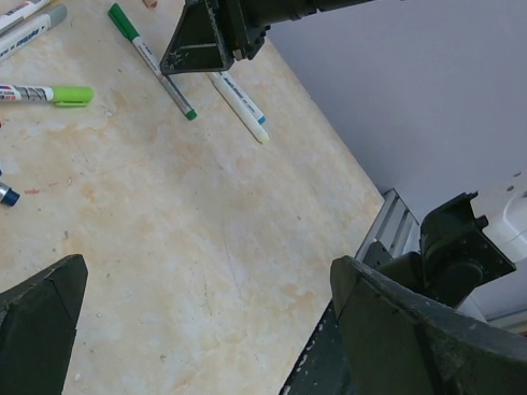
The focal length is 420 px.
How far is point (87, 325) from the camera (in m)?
0.25
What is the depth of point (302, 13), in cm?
32.7
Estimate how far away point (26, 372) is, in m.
0.10
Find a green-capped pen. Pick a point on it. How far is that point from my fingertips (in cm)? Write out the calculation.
Where the fingertips would meet: pixel (209, 267), depth ~ 14.9 cm
Green-capped pen: pixel (116, 13), depth ~ 41.7 cm
Ahead = object depth - fingertip depth = 41.7 - 14.9 = 26.8 cm
Right of the fingertips ~ -9.1 cm
Down from the fingertips ~ -21.8 cm
Distance = sqrt(ahead**2 + right**2 + down**2) = sqrt(26.8**2 + (-9.1)**2 + (-21.8)**2) = 35.7 cm
